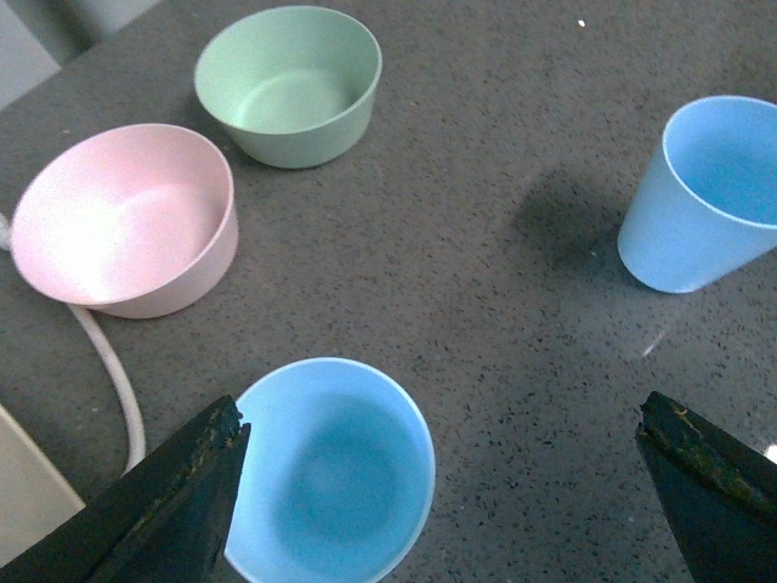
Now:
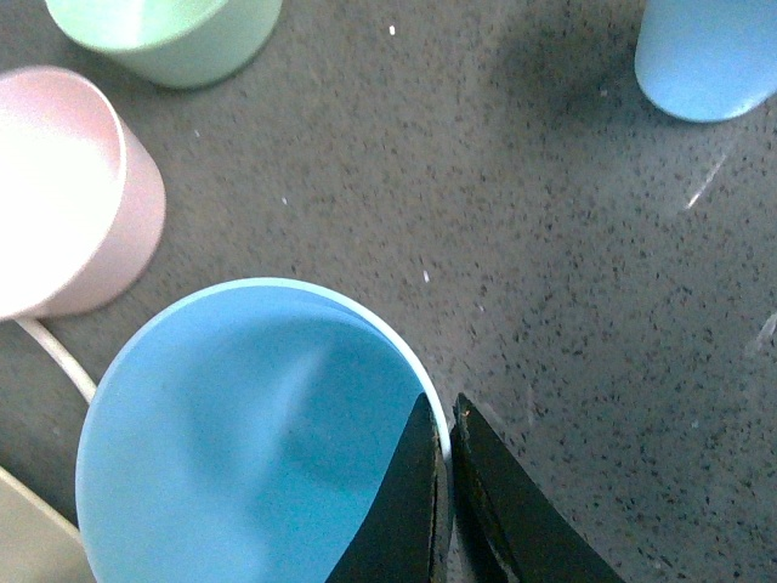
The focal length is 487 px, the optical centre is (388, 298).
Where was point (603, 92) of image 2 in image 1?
[593, 253]
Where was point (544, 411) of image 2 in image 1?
[514, 484]
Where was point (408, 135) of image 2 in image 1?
[443, 247]
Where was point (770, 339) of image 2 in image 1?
hidden
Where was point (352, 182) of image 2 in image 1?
[392, 271]
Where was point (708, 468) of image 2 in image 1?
[637, 556]
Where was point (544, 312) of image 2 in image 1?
[526, 405]
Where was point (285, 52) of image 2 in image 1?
[359, 162]
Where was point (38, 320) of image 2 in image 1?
[91, 313]
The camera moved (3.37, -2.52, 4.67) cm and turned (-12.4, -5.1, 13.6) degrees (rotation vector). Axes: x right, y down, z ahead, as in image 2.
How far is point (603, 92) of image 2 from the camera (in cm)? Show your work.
In image 1: (593, 253)
Lens distortion: small
Without the rotation = (593, 253) rotated by (12.4, 5.1, -13.6) degrees = (628, 81)
Shift in x = 628 - 603 = 25 px
Pixels from centre = 628 - 388 = 240 px
Depth = (focal length × move right - pixels from centre × move ahead) / shift = (487 × 3.37 - 240 × 4.67) / 25 = (1641.19 - 1120.8) / 25 = 520.39 / 25 = 20.8 cm
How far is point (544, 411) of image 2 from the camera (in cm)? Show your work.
In image 1: (514, 484)
Lens distortion: small
Without the rotation = (514, 484) rotated by (12.4, 5.1, -13.6) degrees = (581, 337)
Shift in y = 337 - 411 = -74 px
Pixels from centre = 337 - 298 = 39 px
Depth = (focal length × move down - pixels from centre × move ahead) / shift = (487 × (-2.52) - 39 × 4.67) / (-74) = (-1227.24 - 182.13) / (-74) = -1409.37 / (-74) = 19.0 cm
